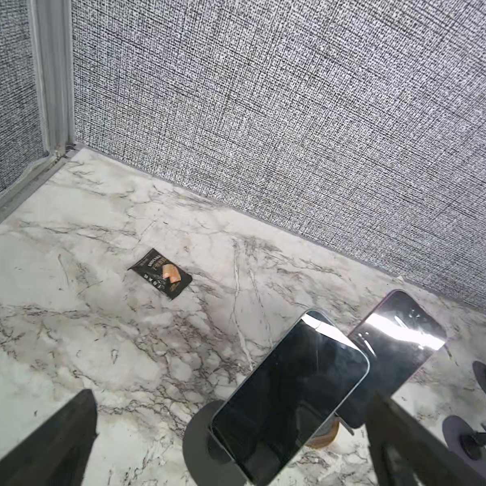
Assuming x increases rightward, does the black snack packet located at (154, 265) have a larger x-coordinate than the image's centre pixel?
No
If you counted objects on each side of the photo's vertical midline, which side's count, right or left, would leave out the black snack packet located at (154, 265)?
Right
